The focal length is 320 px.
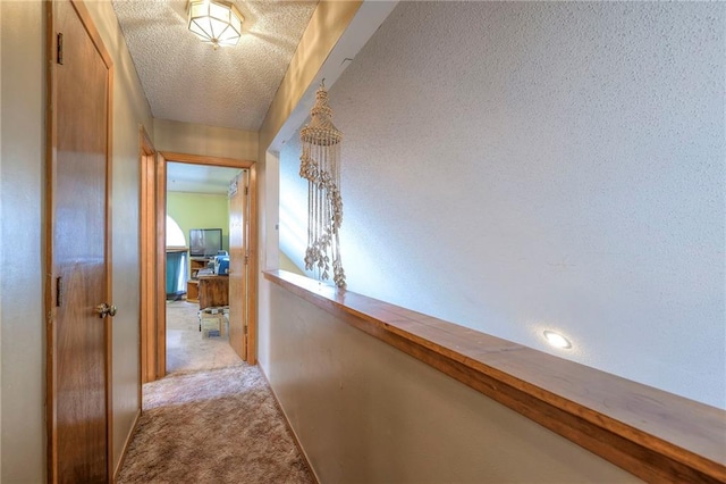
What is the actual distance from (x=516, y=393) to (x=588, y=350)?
7.80 feet

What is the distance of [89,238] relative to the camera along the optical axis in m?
1.24

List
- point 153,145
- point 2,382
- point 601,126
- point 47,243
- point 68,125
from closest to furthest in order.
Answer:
point 2,382 → point 47,243 → point 68,125 → point 601,126 → point 153,145

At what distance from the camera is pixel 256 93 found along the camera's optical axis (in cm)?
232

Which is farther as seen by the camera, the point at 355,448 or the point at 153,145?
the point at 153,145

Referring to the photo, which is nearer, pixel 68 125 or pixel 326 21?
pixel 68 125

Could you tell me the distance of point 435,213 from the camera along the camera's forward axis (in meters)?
2.19

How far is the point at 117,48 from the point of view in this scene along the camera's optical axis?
5.27 ft

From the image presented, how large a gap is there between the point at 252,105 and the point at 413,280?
2.01m

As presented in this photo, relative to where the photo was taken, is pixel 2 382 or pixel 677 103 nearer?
pixel 2 382

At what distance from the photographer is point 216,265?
489cm

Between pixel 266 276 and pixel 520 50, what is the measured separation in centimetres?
211

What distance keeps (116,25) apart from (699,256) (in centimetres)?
302

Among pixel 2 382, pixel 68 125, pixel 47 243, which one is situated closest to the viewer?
pixel 2 382

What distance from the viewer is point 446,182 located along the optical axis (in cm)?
195

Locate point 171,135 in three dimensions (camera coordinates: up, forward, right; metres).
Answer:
(0.93, 2.82, -1.68)

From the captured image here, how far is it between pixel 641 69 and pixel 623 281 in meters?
1.21

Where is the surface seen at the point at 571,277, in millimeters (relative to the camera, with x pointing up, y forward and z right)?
(-225, 2020, 1312)

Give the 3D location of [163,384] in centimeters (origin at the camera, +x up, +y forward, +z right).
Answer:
(-119, 269, -167)

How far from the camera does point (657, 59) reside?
1109mm

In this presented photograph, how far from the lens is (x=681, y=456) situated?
14.3 inches

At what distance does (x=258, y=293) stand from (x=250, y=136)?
1.49m

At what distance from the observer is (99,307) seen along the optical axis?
52.9 inches
